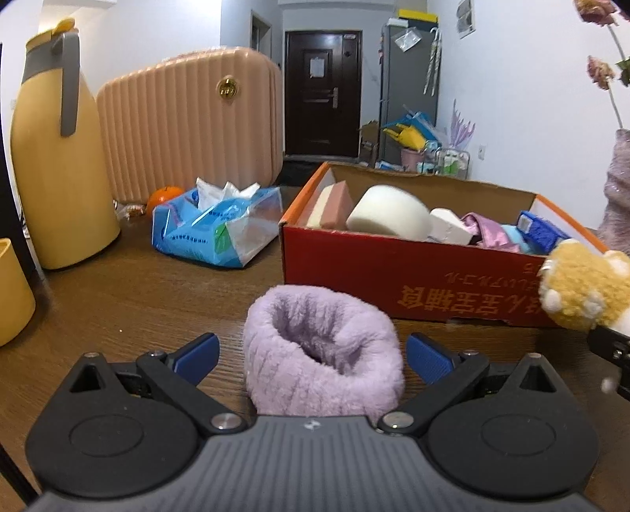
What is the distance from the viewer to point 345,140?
443.9 centimetres

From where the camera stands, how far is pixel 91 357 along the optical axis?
0.076 metres

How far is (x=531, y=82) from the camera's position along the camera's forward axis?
0.860 metres

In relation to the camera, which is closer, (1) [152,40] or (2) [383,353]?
(2) [383,353]

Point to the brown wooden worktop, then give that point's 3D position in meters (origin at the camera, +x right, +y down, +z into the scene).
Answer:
[130,299], at (-0.173, 0.035, 0.238)

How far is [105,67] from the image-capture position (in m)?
2.062

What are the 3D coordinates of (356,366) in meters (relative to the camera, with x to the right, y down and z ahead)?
(0.021, 0.050, 0.136)

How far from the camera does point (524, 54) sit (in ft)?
2.763

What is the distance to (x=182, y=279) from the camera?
0.887ft

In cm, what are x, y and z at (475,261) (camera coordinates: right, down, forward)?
(11.3, -0.1, 18.4)

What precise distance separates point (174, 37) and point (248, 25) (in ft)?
3.054

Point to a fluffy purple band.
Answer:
(321, 366)

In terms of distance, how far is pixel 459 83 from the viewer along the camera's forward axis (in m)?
1.781

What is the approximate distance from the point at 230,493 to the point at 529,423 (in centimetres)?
6.6

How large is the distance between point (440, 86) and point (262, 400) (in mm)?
3058

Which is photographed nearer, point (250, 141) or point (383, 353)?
point (383, 353)

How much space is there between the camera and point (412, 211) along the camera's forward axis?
19.2 cm

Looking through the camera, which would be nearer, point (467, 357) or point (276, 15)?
point (467, 357)

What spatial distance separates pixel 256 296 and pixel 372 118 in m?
4.650

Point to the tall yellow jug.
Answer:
(59, 158)

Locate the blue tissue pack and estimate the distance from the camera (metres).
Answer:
(221, 229), 0.279 metres
